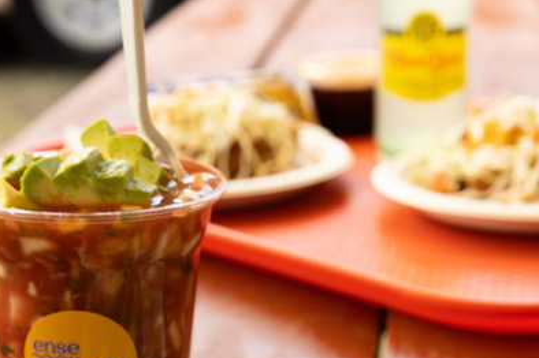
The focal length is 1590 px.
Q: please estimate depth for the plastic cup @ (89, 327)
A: 577 mm
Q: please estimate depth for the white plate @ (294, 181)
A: 924 mm
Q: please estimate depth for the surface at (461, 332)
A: 777 mm
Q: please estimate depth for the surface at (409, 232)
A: 896 mm
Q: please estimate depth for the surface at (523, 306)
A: 756 mm
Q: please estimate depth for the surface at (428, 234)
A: 893 mm
